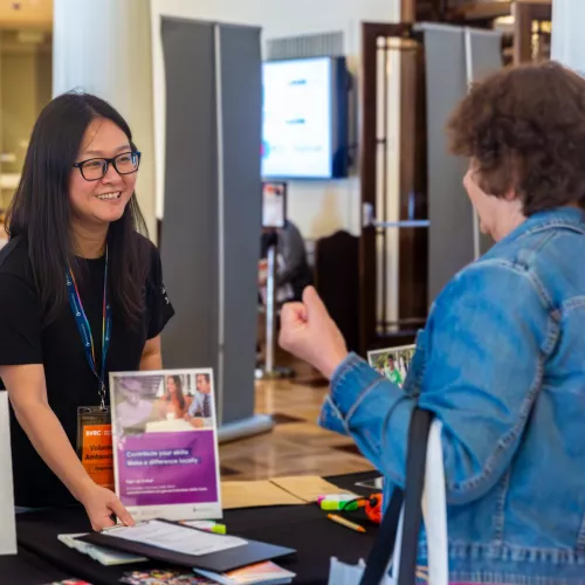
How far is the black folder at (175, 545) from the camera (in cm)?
273.5
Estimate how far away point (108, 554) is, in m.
2.759
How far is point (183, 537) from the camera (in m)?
2.871
